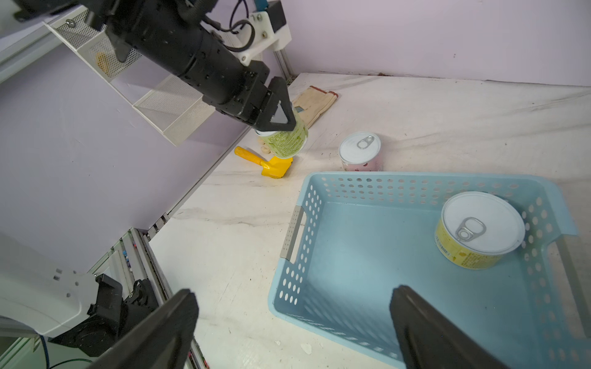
Teleop check — nudging the hand 7.5 inches forward, would it still be short of the yellow can at (480, 230)?
1) Yes
2) No
2
The gripper needs to line up with the yellow can at (480, 230); what side-to-side move does that take?
1) right by 8.6 inches
2) left by 8.6 inches
1
